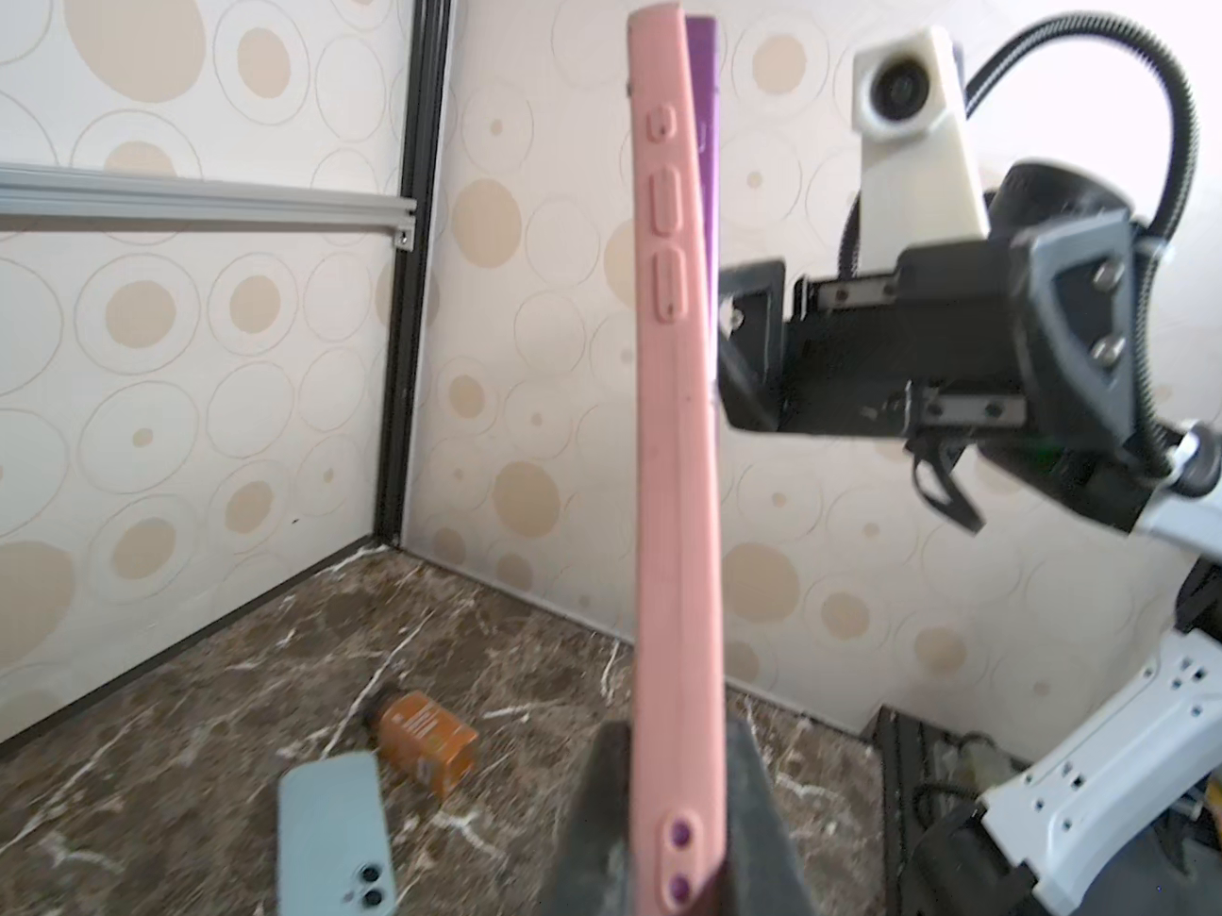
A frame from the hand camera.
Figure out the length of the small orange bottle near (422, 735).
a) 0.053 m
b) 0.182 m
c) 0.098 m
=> c)
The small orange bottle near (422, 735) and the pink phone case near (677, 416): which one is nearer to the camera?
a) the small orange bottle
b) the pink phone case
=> b)
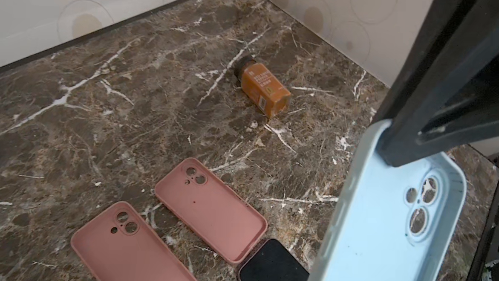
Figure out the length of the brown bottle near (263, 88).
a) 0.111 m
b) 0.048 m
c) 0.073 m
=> a)
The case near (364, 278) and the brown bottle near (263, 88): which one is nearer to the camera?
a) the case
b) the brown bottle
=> a)
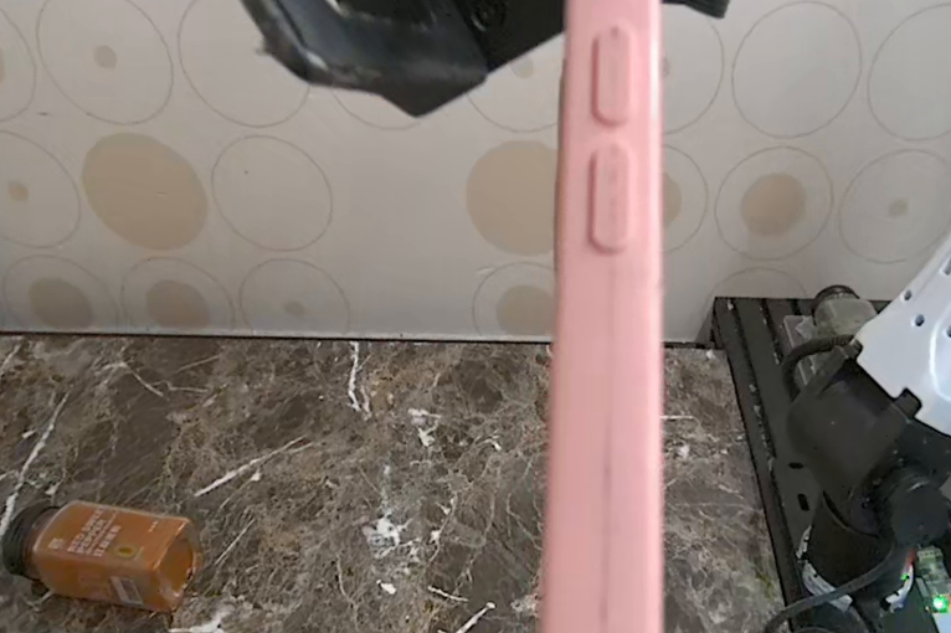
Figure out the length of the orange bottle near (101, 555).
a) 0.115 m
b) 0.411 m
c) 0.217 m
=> a)
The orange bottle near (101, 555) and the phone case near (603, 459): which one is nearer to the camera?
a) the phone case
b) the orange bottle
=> a)
